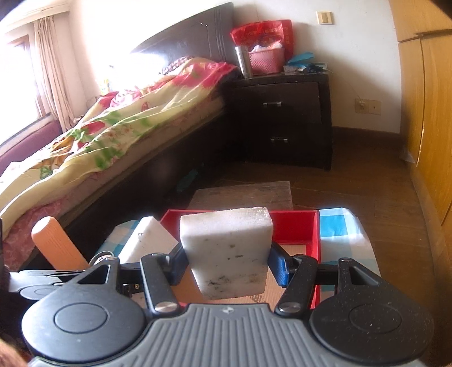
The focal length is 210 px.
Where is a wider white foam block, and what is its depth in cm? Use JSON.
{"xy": [228, 251], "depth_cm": 11.9}
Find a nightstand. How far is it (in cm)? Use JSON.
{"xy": [282, 113], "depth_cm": 91.6}
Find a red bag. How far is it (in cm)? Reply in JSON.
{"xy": [262, 32], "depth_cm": 95.3}
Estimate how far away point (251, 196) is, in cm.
53.1
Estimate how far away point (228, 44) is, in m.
1.037
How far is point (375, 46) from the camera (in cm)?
71.6
